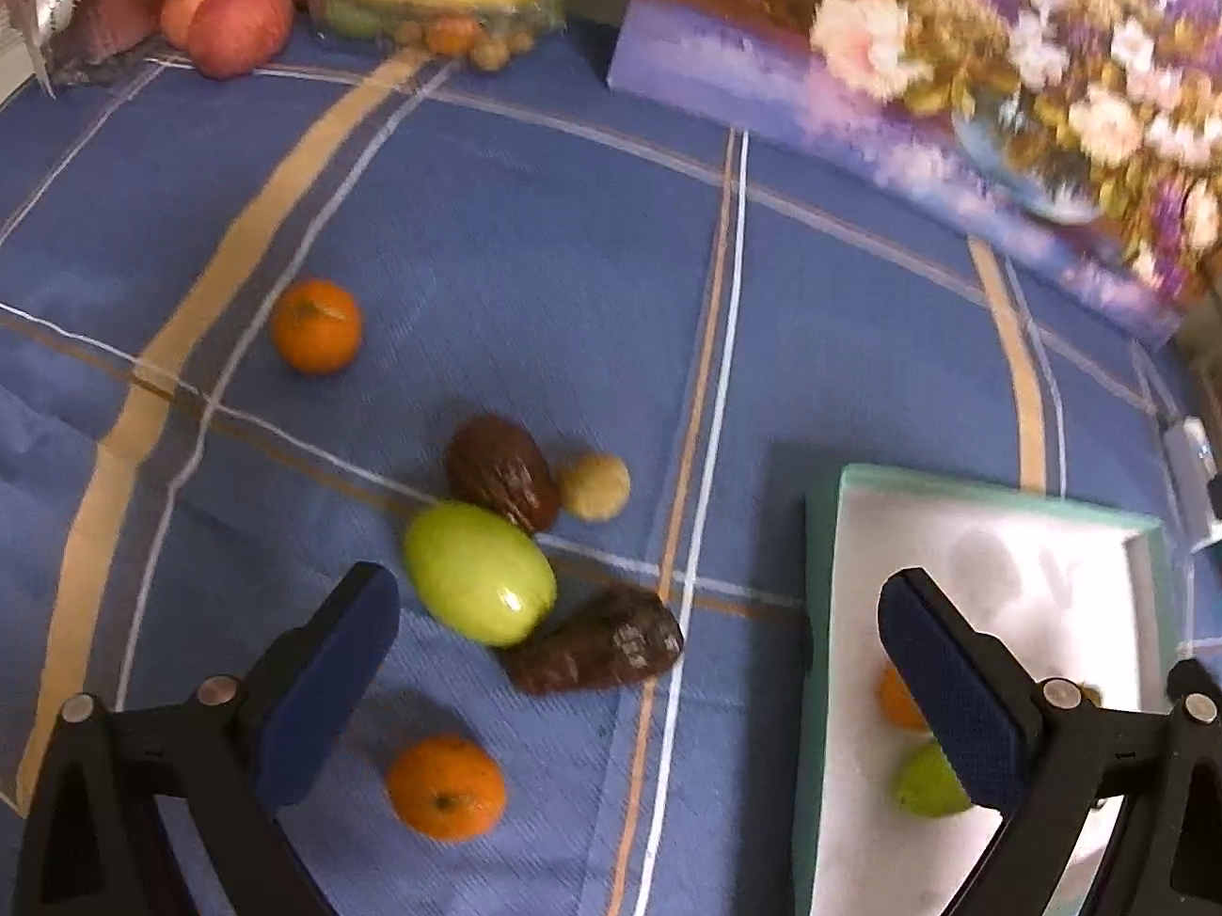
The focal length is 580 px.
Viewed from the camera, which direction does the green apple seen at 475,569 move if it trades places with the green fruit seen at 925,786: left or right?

Right

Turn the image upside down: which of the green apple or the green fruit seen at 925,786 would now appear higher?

The green fruit

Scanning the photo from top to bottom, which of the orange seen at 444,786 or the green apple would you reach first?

The green apple

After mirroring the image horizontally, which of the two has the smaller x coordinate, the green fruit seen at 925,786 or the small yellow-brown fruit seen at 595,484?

The green fruit

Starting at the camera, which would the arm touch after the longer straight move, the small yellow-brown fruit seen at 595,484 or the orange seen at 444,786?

The small yellow-brown fruit

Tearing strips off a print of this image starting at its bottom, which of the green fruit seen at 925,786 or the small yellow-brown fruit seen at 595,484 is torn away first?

The green fruit

